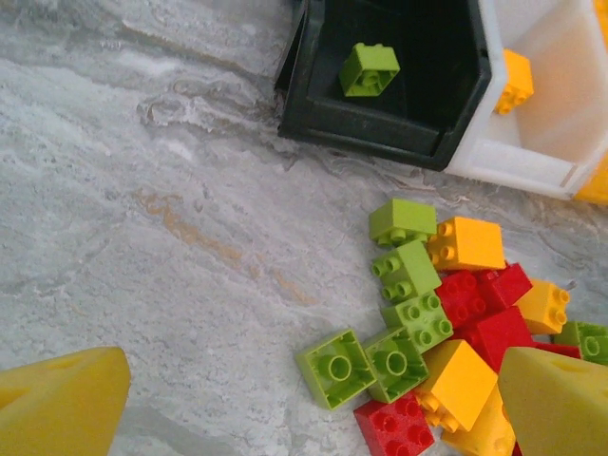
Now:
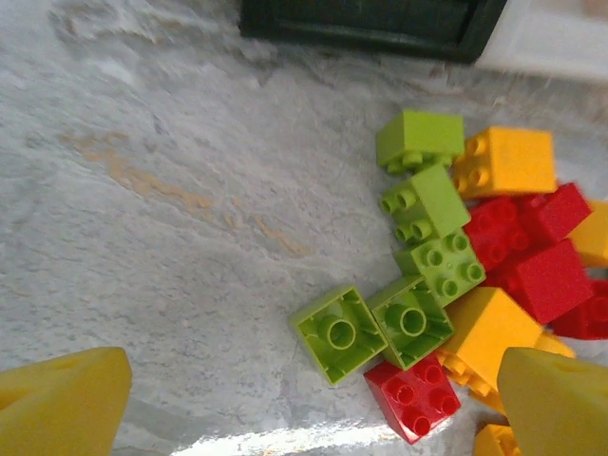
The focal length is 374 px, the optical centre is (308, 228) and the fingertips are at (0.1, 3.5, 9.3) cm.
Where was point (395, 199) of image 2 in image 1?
[384, 264]
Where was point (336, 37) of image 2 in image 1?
[345, 143]
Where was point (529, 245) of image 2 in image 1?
[486, 309]
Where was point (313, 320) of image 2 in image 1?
[317, 354]
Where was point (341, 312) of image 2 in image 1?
[339, 351]
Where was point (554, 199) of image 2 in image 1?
[503, 275]
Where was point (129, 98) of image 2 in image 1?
[186, 170]
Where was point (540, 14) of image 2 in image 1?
[488, 141]
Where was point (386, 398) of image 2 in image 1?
[373, 428]
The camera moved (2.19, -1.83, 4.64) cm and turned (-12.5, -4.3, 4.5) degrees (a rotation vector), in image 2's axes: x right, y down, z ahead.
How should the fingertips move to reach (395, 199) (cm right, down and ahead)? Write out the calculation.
Same point in image 1: (384, 264)
Lens distortion: small
Corrected for the turn = (384, 264) rotated by (12.5, 4.3, -4.5) degrees = (414, 175)
Shift in y = 175 − 199 = -24 px
Pixels from centre = 175 − 228 = -53 px
Depth = (focal length × move down − pixels from centre × move ahead) / shift = (374 × (-1.83) − (-53) × 4.64) / (-24) = (-684.42 − (-245.92)) / (-24) = -438.5 / (-24) = 18.3 cm
Right of the camera = (x − centre x) × depth / focal length = (395 − 308) × 18.3 / 374 = 4.3 cm
Down from the camera = (y − centre y) × depth / focal length = (199 − 228) × 18.3 / 374 = -1.4 cm
From the fingertips = (right, down, depth) − fingertips = (4.3, -1.4, 18.3) − (0.1, 3.5, 9.3) = (4.2, -4.9, 9.0) cm
Between the fingers? no
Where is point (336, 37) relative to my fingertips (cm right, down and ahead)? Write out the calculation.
Same point in image 1: (345, 143)
Lens distortion: small
Corrected for the turn = (345, 143) rotated by (12.5, 4.3, -4.5) degrees = (367, 46)
Shift in x = 367 − 336 = 31 px
Pixels from centre = 367 − 308 = 59 px
Depth = (focal length × move right − pixels from centre × move ahead) / shift = (374 × 2.19 − 59 × 4.64) / 31 = (819.06 − 273.76) / 31 = 545.3 / 31 = 17.6 cm
Right of the camera = (x − centre x) × depth / focal length = (336 − 308) × 17.6 / 374 = 1.3 cm
Down from the camera = (y − centre y) × depth / focal length = (37 − 228) × 17.6 / 374 = -9.0 cm
From the fingertips = (right, down, depth) − fingertips = (1.3, -9.0, 17.6) − (0.1, 3.5, 9.3) = (1.2, -12.5, 8.3) cm
Between the fingers? no
